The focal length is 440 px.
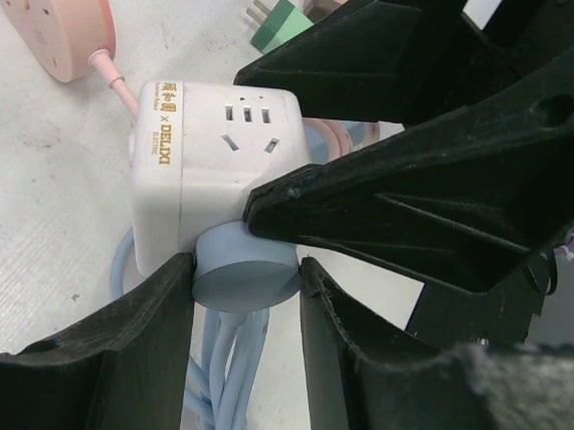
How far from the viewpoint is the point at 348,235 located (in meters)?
0.134

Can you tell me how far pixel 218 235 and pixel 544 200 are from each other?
0.300ft

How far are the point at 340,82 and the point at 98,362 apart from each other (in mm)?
142

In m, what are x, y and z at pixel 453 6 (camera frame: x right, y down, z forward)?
(0.060, -0.076, 0.160)

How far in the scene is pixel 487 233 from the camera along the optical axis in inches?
4.96

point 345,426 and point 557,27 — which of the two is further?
point 557,27

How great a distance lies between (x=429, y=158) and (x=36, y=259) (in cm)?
23.3

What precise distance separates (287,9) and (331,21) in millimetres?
213

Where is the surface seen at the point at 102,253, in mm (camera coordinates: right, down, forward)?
(-116, 24, 266)

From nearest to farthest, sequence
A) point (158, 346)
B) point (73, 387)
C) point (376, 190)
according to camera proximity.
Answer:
point (73, 387), point (158, 346), point (376, 190)

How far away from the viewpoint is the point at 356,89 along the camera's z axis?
0.178 m

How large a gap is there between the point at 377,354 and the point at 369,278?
0.977 feet

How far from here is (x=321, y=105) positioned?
0.180 metres

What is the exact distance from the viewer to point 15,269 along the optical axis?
24.1cm

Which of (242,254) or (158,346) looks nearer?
(158,346)

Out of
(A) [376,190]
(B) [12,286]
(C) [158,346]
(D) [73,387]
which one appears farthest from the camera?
(B) [12,286]

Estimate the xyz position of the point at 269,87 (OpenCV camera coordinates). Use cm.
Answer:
(-0.7, -5.0, 17.0)

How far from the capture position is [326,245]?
13.5 cm

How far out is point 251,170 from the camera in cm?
13.2

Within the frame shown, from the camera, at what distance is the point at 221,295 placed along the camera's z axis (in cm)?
13.8

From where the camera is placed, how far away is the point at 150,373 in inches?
3.47

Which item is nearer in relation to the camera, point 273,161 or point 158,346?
point 158,346

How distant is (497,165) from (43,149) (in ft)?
0.839
